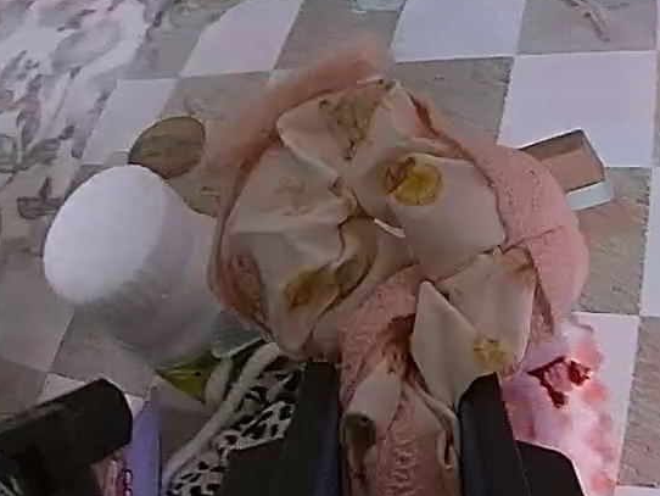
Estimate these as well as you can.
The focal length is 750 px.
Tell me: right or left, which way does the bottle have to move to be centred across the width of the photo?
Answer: right
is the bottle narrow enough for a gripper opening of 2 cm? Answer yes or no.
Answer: No
